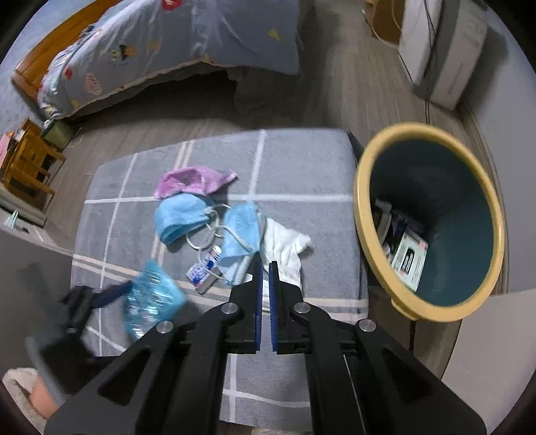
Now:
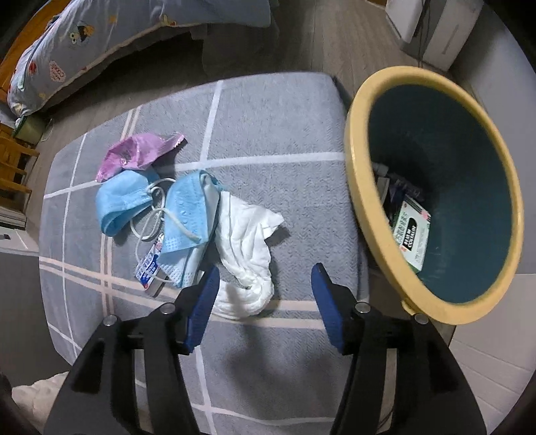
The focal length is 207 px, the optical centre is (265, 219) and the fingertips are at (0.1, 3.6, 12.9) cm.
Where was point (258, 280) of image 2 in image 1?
[291, 281]
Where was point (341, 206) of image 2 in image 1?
[349, 234]
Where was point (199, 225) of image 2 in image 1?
[252, 240]
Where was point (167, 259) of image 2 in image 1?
[224, 262]
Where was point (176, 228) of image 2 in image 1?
[235, 240]
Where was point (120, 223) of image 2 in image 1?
[177, 234]
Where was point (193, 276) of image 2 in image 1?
[242, 276]
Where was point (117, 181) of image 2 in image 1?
[177, 200]
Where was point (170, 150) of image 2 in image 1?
[225, 183]
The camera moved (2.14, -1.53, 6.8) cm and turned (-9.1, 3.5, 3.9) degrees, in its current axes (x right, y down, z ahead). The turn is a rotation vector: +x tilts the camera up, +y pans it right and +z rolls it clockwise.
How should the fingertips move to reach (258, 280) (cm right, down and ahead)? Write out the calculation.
Match in image 1: (291, 281)
Lens distortion: small
Without the rotation = (291, 281) rotated by (9.1, -3.5, -3.9) degrees = (280, 245)
Parallax in y = 245 - 280 = -35 px
Pixels from centre = 245 - 219 = 26 px
Depth = (focal length * move down - pixels from centre * move ahead) / parallax = (207 * (-1.53) - 26 * 6.8) / (-35) = (-316.71 - 176.8) / (-35) = -493.51 / (-35) = 14.1 cm
Right of the camera = (x - centre x) * depth / focal length = (258 - 265) * 14.1 / 207 = -0.5 cm
Down from the camera = (y - centre y) * depth / focal length = (280 - 219) * 14.1 / 207 = 4.2 cm
From the fingertips = (right, down, depth) - fingertips = (-0.5, 4.2, 14.1) - (0.1, 3.6, 12.9) = (-0.6, 0.6, 1.2) cm
Between the fingers? maybe
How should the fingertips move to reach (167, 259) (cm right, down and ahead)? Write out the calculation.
Match in image 1: (224, 262)
Lens distortion: too large to triangulate
Estimated depth: about 14.2 cm
Right of the camera: about -7.4 cm
Down from the camera: about 3.1 cm
From the fingertips = (right, down, depth) - fingertips = (-7.4, 3.1, 14.2) - (0.1, 3.6, 12.9) = (-7.5, -0.5, 1.3) cm
Between the fingers? no
